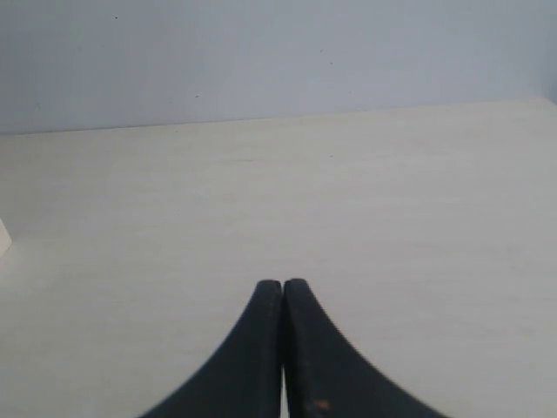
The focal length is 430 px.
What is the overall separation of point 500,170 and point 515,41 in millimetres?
246

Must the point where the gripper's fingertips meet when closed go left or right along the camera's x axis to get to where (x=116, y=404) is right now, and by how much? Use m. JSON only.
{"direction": "left", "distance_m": 0.111}

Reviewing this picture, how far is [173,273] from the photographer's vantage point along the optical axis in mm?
401

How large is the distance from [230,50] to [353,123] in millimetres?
215

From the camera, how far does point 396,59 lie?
2.127ft

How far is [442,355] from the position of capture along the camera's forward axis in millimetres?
310

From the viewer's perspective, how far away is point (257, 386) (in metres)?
0.069

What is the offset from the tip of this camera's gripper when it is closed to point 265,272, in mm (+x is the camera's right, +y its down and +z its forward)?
(-13, 40, 273)

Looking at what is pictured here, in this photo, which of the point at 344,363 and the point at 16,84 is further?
the point at 16,84

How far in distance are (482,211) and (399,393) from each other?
43.2 centimetres

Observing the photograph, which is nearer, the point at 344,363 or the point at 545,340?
the point at 344,363

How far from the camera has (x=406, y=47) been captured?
63.8 cm

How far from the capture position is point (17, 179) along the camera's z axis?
1.869ft

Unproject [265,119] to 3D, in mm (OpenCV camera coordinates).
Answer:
(-20, -117, 694)

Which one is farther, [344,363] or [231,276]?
[231,276]

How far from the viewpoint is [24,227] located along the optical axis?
0.477 metres

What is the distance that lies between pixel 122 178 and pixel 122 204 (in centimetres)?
6.4

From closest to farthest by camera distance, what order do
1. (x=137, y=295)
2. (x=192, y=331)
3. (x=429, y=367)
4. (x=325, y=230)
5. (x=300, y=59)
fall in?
(x=429, y=367), (x=192, y=331), (x=137, y=295), (x=325, y=230), (x=300, y=59)

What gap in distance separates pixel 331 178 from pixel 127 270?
0.257 meters

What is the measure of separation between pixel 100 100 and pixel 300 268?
1.515 feet

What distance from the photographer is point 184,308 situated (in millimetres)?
363

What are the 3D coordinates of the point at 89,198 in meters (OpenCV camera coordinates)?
(-0.227, 0.007, 0.520)

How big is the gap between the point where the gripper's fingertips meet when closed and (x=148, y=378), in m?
0.234

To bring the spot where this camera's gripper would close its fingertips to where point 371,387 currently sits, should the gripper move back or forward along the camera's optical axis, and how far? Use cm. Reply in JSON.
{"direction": "back", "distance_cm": 5.2}

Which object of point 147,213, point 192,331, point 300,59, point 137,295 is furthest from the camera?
point 300,59

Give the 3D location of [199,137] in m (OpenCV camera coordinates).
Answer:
(-0.117, -0.083, 0.650)

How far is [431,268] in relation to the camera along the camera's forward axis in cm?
38.4
